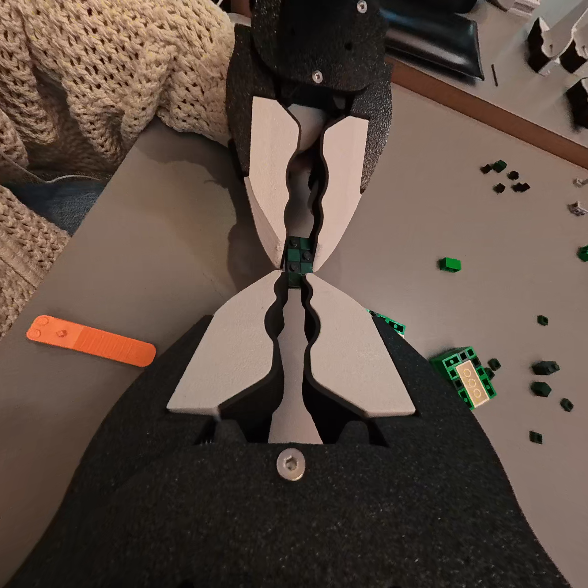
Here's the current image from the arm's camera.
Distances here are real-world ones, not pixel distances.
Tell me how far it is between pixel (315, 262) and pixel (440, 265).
15.1 centimetres
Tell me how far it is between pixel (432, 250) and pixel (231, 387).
24.0 centimetres
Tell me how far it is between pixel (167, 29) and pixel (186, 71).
2.2 centimetres
